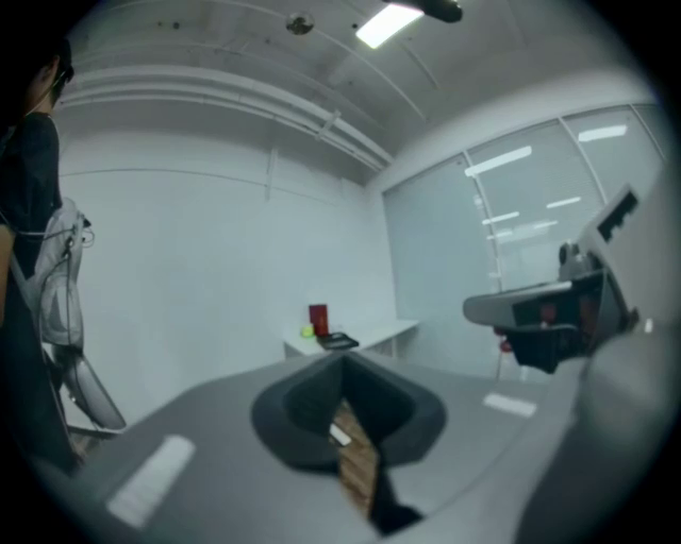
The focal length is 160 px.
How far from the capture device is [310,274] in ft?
4.84

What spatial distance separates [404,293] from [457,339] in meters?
0.71

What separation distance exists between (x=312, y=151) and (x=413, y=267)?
1846 millimetres

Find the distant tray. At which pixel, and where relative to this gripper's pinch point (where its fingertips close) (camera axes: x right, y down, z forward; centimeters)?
(338, 341), offset (-2.7, 42.2, 93.0)

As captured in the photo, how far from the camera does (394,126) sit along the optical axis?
1784 mm

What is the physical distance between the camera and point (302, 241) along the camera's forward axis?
1471 millimetres

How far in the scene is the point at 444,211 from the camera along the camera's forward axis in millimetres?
1379

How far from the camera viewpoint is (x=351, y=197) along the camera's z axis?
2.00 m

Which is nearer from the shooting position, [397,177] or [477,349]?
[477,349]

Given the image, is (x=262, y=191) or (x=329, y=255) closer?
(x=262, y=191)

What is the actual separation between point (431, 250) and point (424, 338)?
2.996ft

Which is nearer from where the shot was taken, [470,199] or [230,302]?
[230,302]

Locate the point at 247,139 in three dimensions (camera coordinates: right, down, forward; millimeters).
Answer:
(-945, -1331, 1199)

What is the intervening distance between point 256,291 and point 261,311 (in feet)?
0.53

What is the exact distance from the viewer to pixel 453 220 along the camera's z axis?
1.31 m

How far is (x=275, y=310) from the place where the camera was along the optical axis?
4.017 ft

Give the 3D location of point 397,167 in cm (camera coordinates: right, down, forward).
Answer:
(71.1, -134.1, 178.0)

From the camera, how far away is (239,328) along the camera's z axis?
1.04 m
